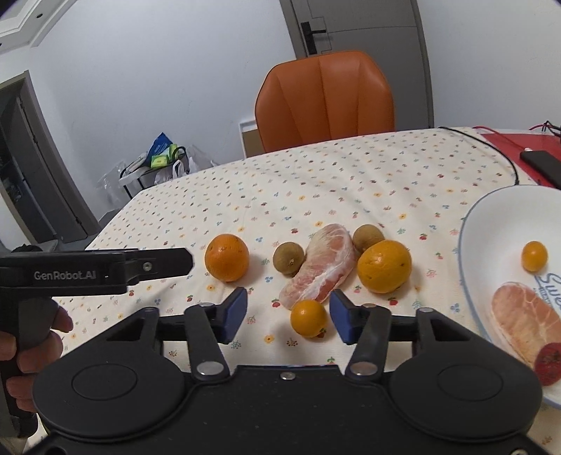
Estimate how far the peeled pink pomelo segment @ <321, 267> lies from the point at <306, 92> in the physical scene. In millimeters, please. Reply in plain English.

Estimated: 826 millimetres.

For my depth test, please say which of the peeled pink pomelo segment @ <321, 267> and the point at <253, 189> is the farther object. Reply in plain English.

The point at <253, 189> is further away.

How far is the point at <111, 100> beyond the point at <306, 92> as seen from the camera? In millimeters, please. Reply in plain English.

The point at <111, 100> sits 800 millimetres further back.

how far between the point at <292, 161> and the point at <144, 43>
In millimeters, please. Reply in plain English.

About 1922 millimetres, straight-line.

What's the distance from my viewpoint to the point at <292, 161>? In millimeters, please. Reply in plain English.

That's 421 millimetres.

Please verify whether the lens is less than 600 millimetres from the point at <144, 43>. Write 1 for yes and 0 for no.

0

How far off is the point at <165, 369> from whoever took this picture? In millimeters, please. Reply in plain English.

About 52 millimetres.

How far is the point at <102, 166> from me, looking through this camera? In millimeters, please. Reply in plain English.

2043 millimetres from the camera.

